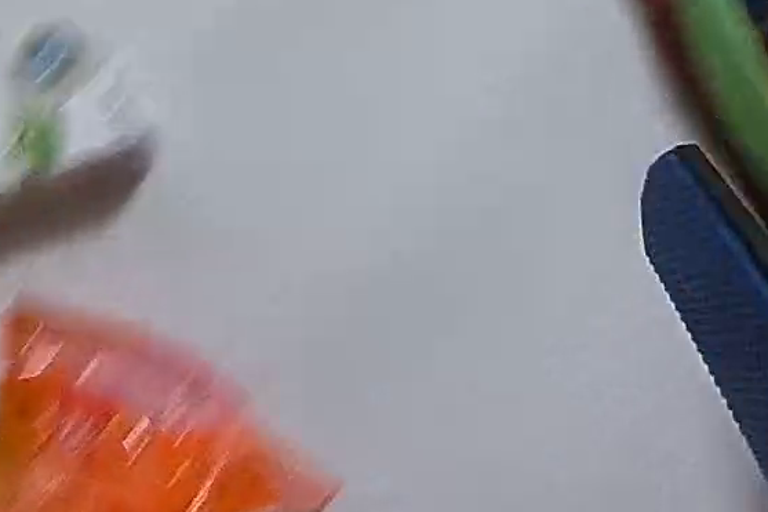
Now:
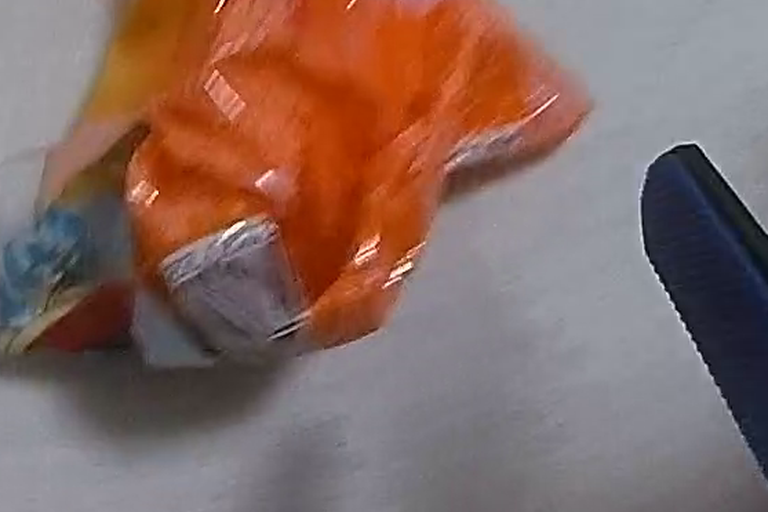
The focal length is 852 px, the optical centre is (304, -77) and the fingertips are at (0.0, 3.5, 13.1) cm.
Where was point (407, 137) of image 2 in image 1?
out of view
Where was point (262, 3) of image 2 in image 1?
[60, 456]
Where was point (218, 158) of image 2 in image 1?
out of view
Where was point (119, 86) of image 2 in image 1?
out of view
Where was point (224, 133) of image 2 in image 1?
out of view
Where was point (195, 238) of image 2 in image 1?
out of view
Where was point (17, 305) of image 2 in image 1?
out of view
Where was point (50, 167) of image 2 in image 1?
out of view
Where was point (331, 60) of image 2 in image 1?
[112, 487]
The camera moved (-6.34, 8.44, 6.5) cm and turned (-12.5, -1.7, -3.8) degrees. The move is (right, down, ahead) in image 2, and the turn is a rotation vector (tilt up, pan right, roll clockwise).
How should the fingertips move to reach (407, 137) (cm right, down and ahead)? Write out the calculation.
Match in image 1: out of view, so can't triangulate
Estimated depth ≈ 15.5 cm
Right of the camera = (x − centre x) × depth / focal length = (407 − 304) × 15.5 / 852 = 1.9 cm
Down from the camera = (y − centre y) × depth / focal length = (137 − (-77)) × 15.5 / 852 = 3.9 cm
Offset = (right, down, depth) − fingertips = (1.9, 3.9, 15.5) − (0.0, 3.5, 13.1) = (1.9, 0.4, 2.4) cm
Would the fingertips close on that exact spot? no
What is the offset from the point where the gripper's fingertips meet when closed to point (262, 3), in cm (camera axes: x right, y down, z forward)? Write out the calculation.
Match in image 1: (60, 456)
Lens distortion: too large to triangulate
Estimated depth ≈ 15.9 cm
Right of the camera = (x − centre x) × depth / focal length = (262 − 304) × 15.9 / 852 = -0.8 cm
Down from the camera = (y − centre y) × depth / focal length = (3 − (-77)) × 15.9 / 852 = 1.5 cm
Offset = (right, down, depth) − fingertips = (-0.8, 1.5, 15.9) − (0.0, 3.5, 13.1) = (-0.8, -2.0, 2.8) cm
Would the fingertips close on that exact spot? no
